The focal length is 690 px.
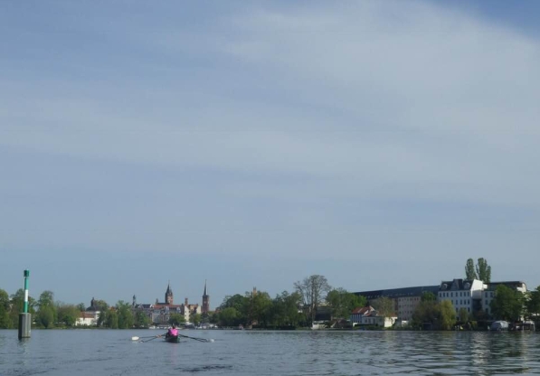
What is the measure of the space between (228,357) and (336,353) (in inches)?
366

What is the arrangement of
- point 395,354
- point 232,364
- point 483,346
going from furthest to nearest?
point 483,346, point 395,354, point 232,364

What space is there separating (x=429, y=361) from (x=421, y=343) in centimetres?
3109

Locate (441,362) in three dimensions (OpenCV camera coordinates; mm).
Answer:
(11112, 11320, 44679)

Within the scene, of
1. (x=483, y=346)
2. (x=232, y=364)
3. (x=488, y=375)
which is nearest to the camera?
(x=488, y=375)

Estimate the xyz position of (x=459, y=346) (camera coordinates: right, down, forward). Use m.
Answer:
(18.45, 15.49, 67.42)

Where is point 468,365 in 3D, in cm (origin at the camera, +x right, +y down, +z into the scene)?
(1218, 1088, 4230)

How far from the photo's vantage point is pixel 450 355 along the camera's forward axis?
52303mm

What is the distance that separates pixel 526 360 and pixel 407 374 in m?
14.5

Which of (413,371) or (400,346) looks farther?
(400,346)

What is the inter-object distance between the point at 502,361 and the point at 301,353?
17.7 meters

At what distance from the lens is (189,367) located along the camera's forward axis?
43596 mm

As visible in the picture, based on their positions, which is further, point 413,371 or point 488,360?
point 488,360

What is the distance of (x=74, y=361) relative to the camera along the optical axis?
163ft

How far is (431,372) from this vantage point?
123ft

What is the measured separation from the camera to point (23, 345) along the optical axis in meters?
72.5

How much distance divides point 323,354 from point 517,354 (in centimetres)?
1507

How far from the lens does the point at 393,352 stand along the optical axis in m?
59.4

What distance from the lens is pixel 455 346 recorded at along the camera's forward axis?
67.4 metres

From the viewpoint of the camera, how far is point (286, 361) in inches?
1868

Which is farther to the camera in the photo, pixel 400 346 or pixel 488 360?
pixel 400 346

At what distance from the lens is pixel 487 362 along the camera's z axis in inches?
1755

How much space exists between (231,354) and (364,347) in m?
17.3
